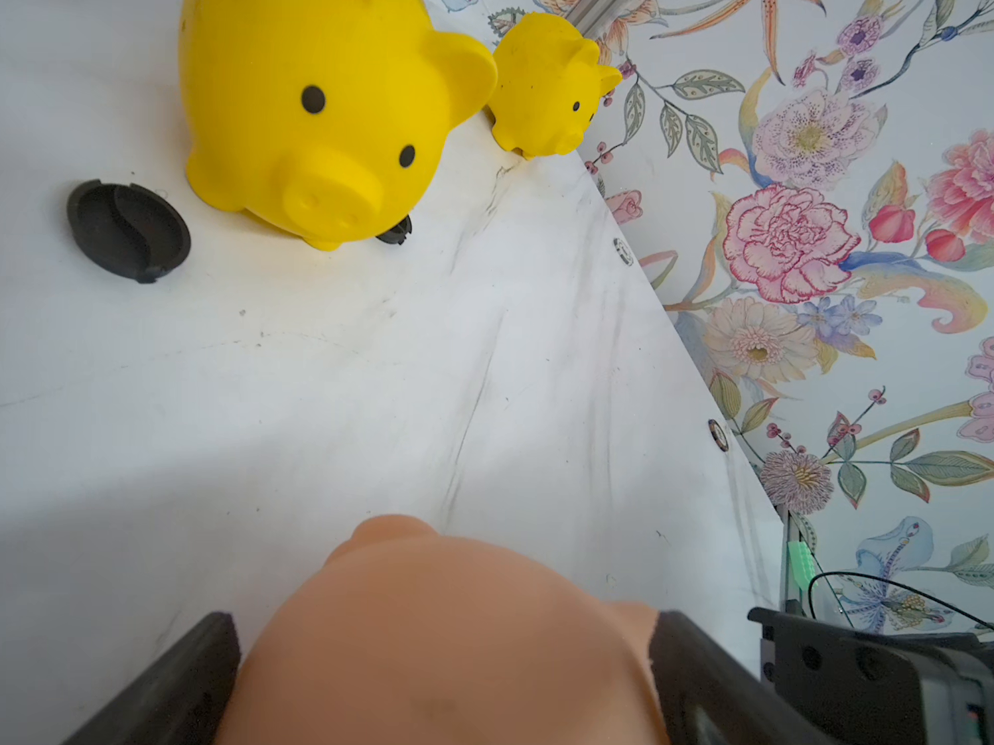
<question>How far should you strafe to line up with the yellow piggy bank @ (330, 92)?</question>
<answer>Just about 3.6 centimetres left.</answer>
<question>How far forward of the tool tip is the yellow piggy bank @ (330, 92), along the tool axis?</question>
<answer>10.2 centimetres in the pointing direction.</answer>
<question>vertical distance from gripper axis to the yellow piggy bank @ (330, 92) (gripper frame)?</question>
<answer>Jog 10.2 centimetres up.</answer>
